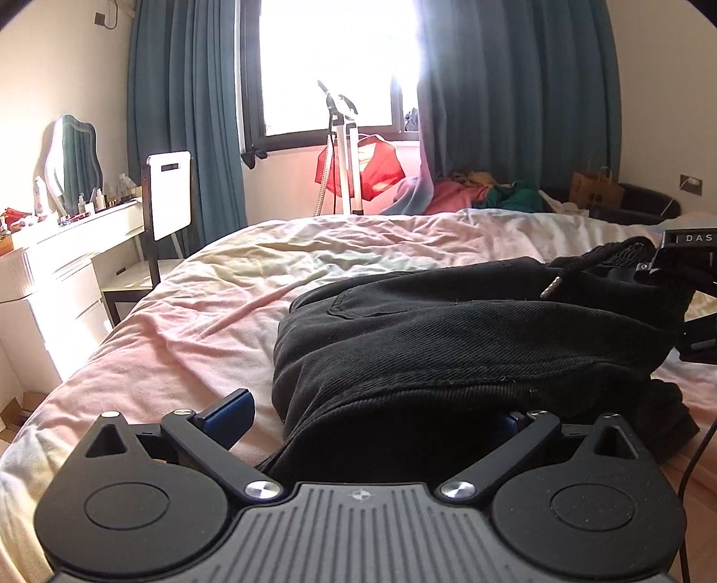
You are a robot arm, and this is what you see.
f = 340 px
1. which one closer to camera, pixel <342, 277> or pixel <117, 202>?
pixel <342, 277>
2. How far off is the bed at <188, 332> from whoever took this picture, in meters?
about 0.34 m
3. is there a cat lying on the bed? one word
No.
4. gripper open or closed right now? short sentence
The gripper is open.
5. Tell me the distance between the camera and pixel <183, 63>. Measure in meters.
about 1.33 m
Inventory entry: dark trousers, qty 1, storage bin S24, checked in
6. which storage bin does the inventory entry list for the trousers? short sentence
The entry lists storage bin S24.
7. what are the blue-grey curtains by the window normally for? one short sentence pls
They are used to block light and give privacy.
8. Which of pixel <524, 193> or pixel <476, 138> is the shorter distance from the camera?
pixel <524, 193>
